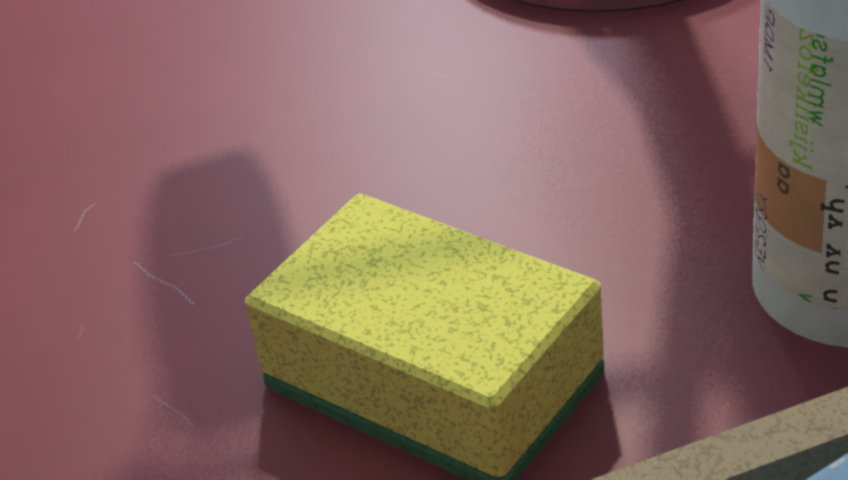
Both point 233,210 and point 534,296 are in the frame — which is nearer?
point 534,296

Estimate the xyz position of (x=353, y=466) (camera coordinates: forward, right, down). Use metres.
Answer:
(0.479, -0.020, 0.066)

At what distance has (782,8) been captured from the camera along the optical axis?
438 mm

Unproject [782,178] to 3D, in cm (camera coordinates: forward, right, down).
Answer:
(47.1, 10.2, -1.8)

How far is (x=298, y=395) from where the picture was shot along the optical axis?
0.497 metres

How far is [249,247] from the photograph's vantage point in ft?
1.839

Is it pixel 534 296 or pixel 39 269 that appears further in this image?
pixel 39 269

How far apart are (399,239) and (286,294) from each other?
3.9 centimetres

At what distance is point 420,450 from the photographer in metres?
0.475

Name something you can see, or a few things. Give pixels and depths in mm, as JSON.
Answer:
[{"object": "sponge", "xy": [430, 338], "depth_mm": 462}]

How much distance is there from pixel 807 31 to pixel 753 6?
0.212 meters

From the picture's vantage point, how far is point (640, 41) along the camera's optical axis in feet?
2.068

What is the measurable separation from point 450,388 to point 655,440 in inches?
2.65

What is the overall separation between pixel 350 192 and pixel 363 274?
9.6cm

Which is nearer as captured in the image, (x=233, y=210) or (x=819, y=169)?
(x=819, y=169)

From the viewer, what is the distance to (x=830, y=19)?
0.426m

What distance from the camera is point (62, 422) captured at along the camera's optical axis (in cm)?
50.5

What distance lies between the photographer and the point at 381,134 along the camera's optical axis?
602 millimetres
